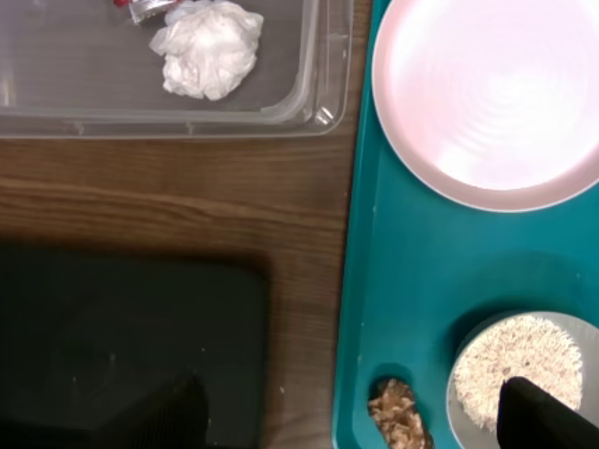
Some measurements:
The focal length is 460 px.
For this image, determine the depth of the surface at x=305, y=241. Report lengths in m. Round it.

0.35 m

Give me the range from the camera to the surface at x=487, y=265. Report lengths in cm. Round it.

32 cm

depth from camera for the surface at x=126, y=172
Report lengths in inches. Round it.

14 in

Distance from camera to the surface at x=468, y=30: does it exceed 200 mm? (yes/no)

yes

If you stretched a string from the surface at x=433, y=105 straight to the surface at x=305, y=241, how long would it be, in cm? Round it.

14 cm

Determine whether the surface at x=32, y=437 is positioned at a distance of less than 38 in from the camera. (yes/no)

yes

